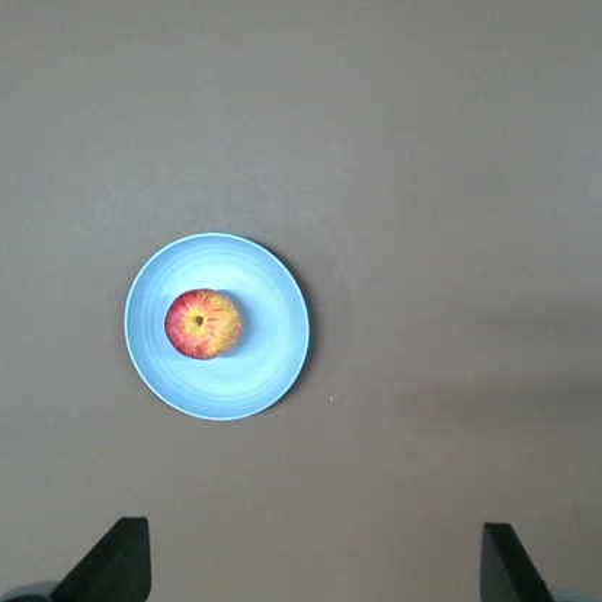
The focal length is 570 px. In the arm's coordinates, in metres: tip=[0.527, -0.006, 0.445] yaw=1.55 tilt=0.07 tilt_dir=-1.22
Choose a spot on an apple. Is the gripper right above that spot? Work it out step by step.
Apple: at (204, 317)
Spot straight below the gripper: (371, 352)
Gap right in the image ≈ -0.162 m
Gap up in the image ≈ 0.044 m
Image right, in the arm's axes = (cos(yaw), sin(yaw)) = (cos(1.55), sin(1.55)) = (0.021, 1.000)
Image up, in the arm's axes = (-sin(yaw), cos(yaw)) = (-1.000, 0.021)
Move = gap right * image right + gap up * image up = -0.162 * (0.021, 1.000) + 0.044 * (-1.000, 0.021) = (-0.047, -0.161) m
Target = tip + move = (0.527, -0.006) + (-0.047, -0.161) = (0.480, -0.167) m
Distance to move = sqrt((-0.047)^2 + (-0.161)^2) = 0.168 m
Lined up (within 0.02 m)? 0.168 >= 0.02, so no
